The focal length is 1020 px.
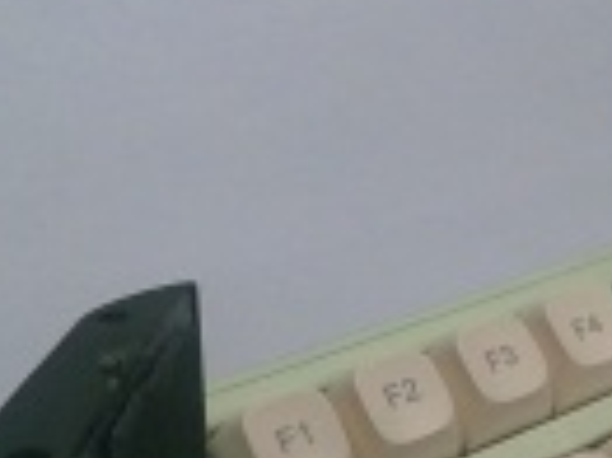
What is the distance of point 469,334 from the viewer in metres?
0.163

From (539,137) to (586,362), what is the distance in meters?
0.118

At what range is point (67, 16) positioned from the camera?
28.3cm

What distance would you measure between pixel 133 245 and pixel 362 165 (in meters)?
0.062

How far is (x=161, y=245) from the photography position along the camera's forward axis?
0.745ft

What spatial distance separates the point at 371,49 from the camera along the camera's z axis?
0.955ft

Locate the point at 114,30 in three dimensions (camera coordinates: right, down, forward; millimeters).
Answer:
(-50, -51, 281)

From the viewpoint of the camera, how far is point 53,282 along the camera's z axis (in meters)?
0.215

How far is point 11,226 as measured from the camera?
225mm

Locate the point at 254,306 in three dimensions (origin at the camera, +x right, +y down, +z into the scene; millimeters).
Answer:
(-10, 17, 217)

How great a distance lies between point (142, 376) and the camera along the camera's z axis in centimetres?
8.7

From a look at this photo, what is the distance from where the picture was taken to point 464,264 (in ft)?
0.768

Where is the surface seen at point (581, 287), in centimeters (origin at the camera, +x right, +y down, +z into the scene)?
(4.9, 1.0, 17.6)

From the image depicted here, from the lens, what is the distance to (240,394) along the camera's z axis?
0.525ft

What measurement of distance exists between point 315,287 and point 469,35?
116 mm
